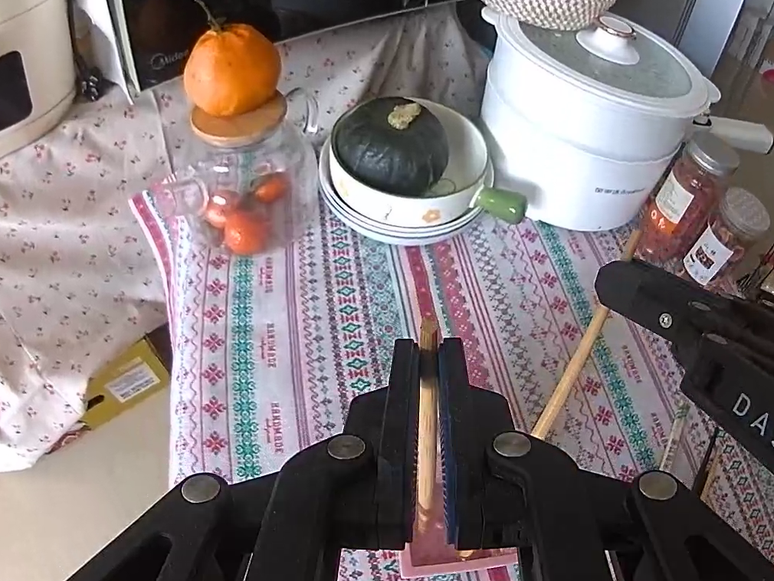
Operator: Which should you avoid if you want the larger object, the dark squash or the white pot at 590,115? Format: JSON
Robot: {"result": "the dark squash"}
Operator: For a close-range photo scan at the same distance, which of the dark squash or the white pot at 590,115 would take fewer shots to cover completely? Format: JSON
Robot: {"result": "the dark squash"}
